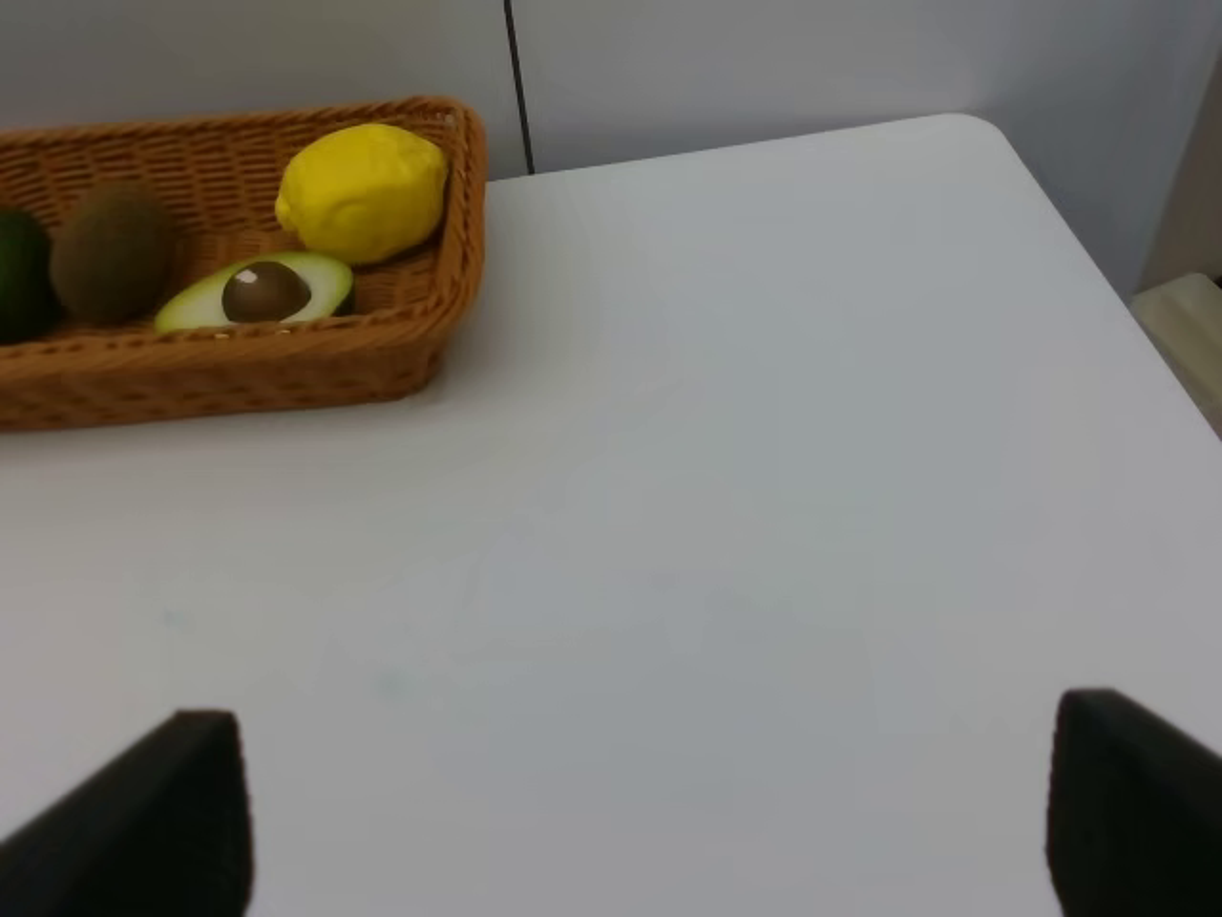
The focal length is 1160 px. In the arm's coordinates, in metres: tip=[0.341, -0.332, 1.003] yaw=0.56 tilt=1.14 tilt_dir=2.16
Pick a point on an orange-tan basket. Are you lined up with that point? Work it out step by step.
Orange-tan basket: pixel (231, 352)
Going straight down, the gripper lands: below the picture
Gap right in the picture: about -0.166 m
Gap up in the picture: about 0.313 m
Picture right, in the arm's axes = (cos(yaw), sin(yaw)) = (cos(0.56), sin(0.56)) = (0.847, 0.531)
Picture up, in the arm's axes = (-sin(yaw), cos(yaw)) = (-0.531, 0.847)
Move = gap right * picture right + gap up * picture up = -0.166 * (0.847, 0.531) + 0.313 * (-0.531, 0.847) = (-0.307, 0.177) m
Goal = tip + move = (0.341, -0.332) + (-0.307, 0.177) = (0.034, -0.155) m
Length of the move = sqrt((-0.307)^2 + 0.177^2) = 0.354 m
Lined up (within 0.02 m)? 0.354 >= 0.02, so no
